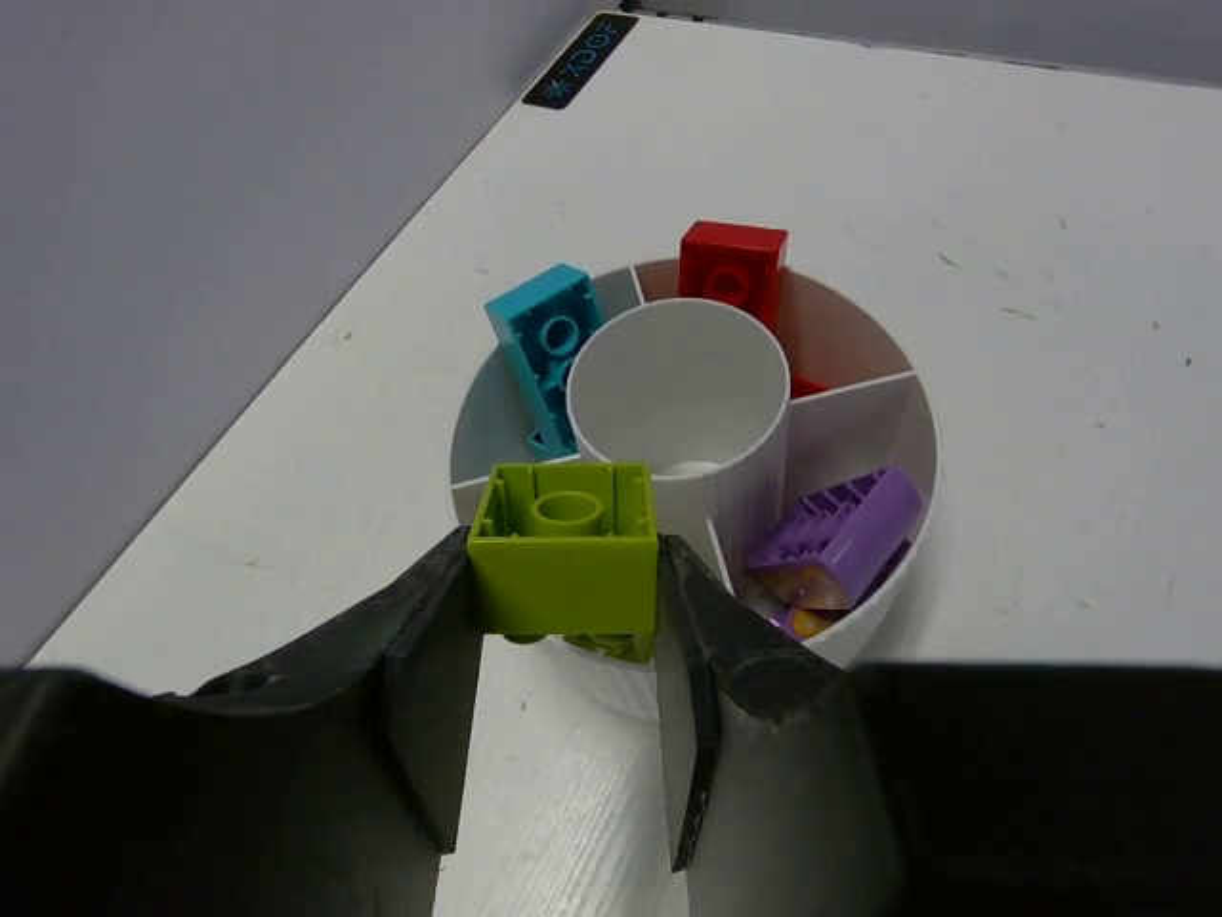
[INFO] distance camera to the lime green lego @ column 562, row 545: 12.6 centimetres
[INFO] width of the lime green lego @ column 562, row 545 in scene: 3.2 centimetres
